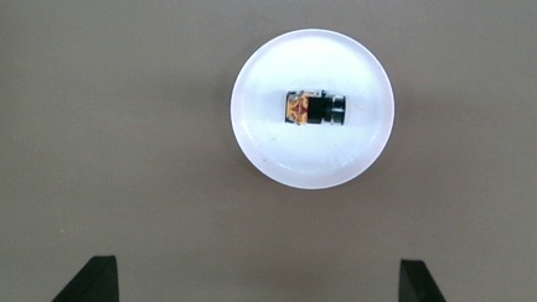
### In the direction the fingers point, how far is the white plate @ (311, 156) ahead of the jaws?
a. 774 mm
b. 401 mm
b. 401 mm

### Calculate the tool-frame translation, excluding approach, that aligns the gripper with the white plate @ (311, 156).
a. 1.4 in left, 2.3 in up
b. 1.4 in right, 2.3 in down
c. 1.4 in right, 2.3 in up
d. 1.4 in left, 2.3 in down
b. 1.4 in right, 2.3 in down

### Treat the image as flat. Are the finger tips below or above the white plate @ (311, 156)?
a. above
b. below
b. below

